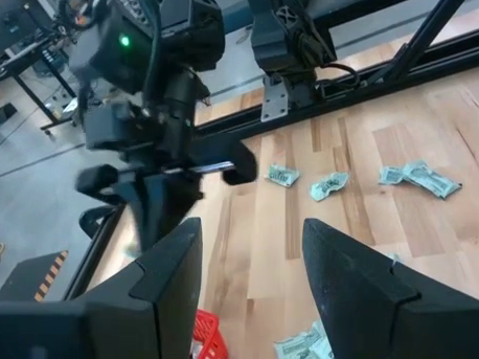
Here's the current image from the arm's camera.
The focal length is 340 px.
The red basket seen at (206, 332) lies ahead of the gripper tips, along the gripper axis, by 16.3 centimeters.
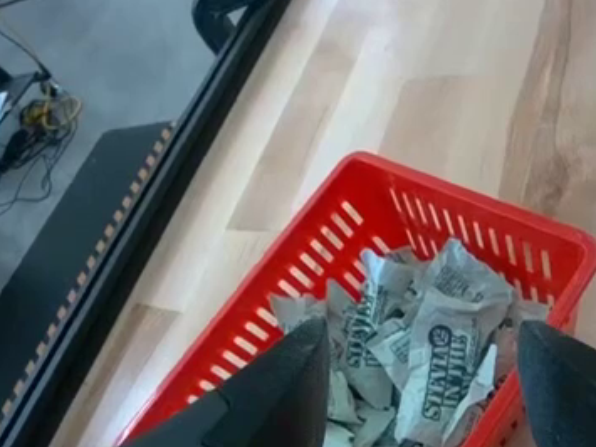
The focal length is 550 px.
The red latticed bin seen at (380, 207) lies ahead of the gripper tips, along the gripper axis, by 13.0 centimeters.
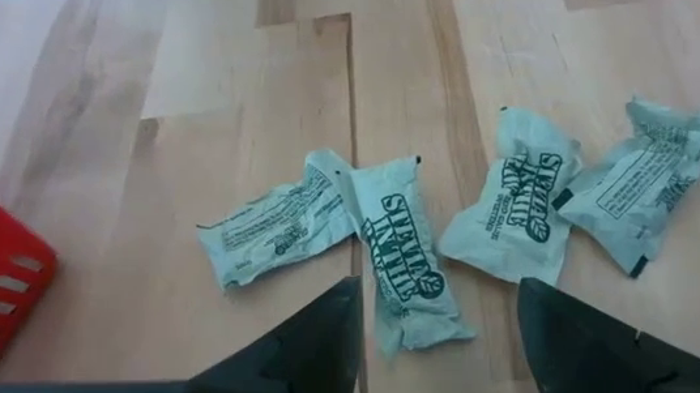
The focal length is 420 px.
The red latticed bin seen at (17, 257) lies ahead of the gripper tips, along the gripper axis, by 1.6 centimeters.
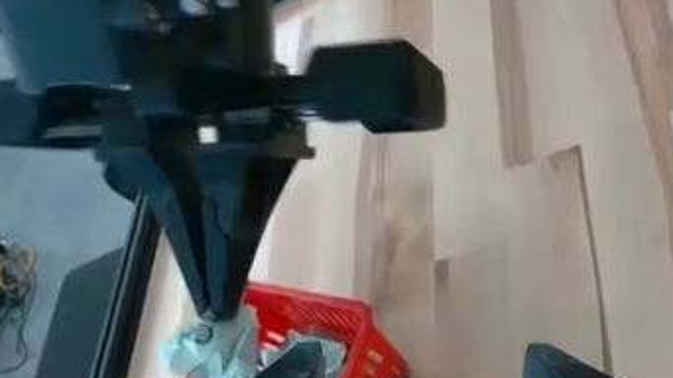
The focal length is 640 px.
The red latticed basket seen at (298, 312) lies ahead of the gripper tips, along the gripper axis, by 21.3 centimeters.
